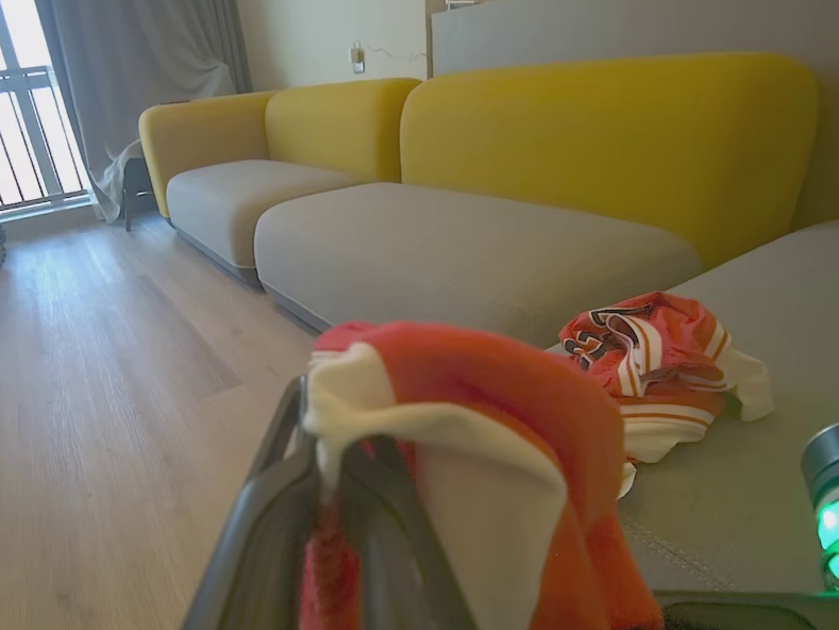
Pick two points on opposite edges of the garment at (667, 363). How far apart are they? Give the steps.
True size ≈ 13.7 cm
Edges: (642, 295), (696, 441)
Apparent size = sqrt((696 - 642)^2 + (441 - 295)^2) = 156 px
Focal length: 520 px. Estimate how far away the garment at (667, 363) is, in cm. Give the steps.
Distance from the camera = focal length * true size / apparent size = 520 * 13.7 / 156 = 45.7 cm
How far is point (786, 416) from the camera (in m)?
0.46
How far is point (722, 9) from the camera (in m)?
1.13
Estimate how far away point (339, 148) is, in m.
2.17
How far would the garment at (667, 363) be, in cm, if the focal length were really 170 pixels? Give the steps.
Distance from the camera = focal length * true size / apparent size = 170 * 13.7 / 156 = 14.9 cm
